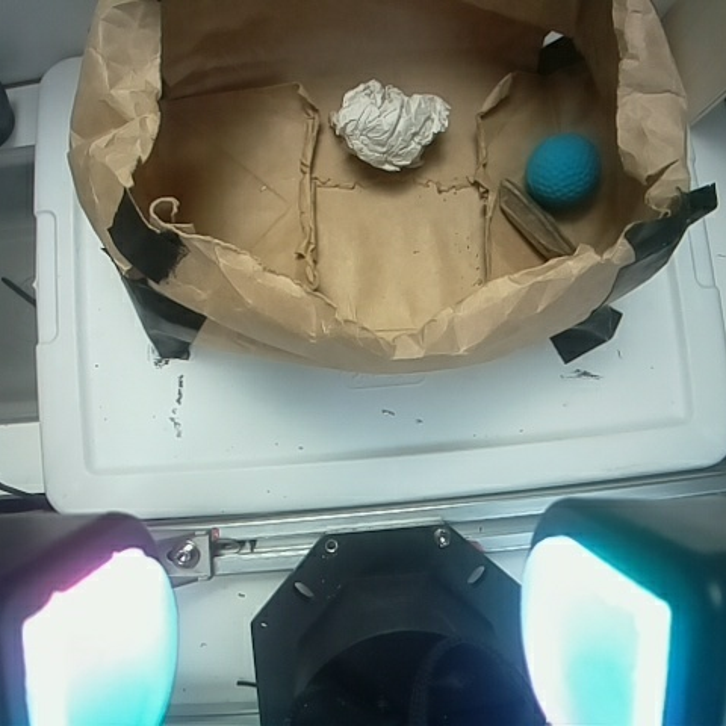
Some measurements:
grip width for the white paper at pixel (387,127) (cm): 5
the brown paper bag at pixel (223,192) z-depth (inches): 12
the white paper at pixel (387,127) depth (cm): 27
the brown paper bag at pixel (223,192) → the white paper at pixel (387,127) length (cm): 11
